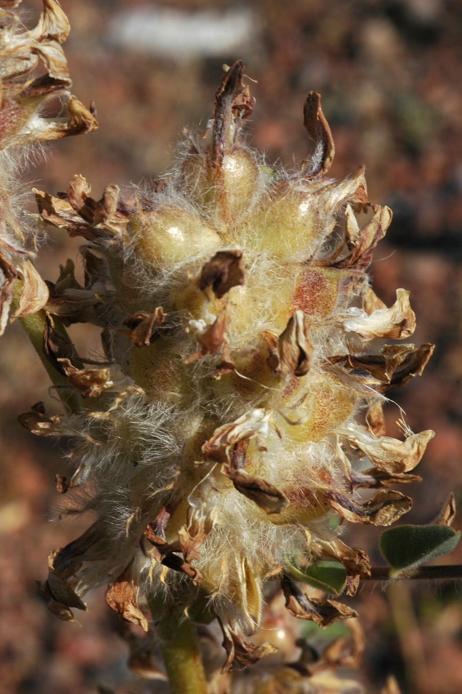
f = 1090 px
(1) What is the distance between the curled dry petal at pixel (228, 113) and the green leaflet at pixel (321, 575), measured point to point (millimetres)? Roughly is fine. Just the number.
Solution: 67
(2) Quick check: width of the curled dry petal at pixel (228, 113) (millimetres)? Roughly is fine. Just the number.
Solution: 5
(3) Figure out the length of the curled dry petal at pixel (228, 113). In millimetres, please. Roughly is fine. Just the number.
Solution: 17
